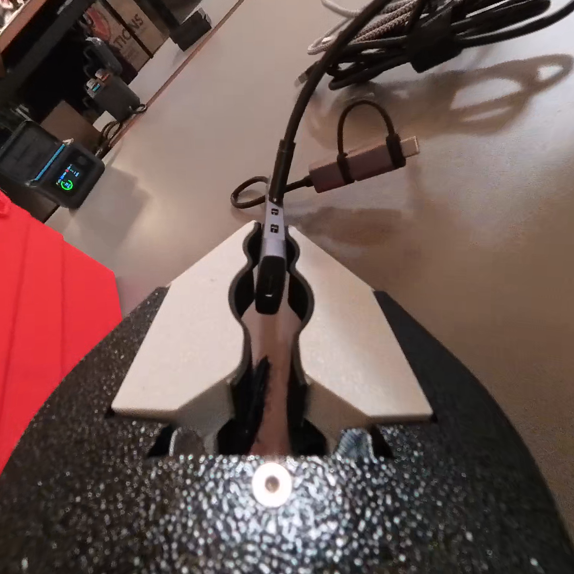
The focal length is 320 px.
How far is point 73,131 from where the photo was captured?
0.478 meters

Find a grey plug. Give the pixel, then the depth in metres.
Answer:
[354,166], 0.161 metres

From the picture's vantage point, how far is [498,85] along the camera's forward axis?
16.4 centimetres

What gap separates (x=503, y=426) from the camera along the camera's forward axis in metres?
0.067

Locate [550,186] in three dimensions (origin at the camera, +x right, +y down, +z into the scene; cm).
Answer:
(10.5, -4.2, 13.4)

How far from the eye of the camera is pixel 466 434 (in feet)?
0.214

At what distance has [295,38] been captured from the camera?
295mm

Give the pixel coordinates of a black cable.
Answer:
(294,133)

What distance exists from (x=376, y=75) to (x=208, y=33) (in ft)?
1.240

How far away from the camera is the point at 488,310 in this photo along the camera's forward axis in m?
0.128

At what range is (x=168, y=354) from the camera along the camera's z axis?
0.075 meters

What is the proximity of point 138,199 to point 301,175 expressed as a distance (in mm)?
197

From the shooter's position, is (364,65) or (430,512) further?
(364,65)

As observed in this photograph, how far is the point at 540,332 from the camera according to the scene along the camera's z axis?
118mm

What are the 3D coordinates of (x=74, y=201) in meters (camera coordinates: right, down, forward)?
(-0.270, -0.111, 0.385)

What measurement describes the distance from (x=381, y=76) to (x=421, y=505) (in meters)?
0.241

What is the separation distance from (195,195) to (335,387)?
23.8cm

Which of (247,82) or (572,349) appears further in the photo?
(247,82)

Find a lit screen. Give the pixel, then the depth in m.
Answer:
[67, 180], 0.374 m

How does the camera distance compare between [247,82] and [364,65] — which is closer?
[364,65]
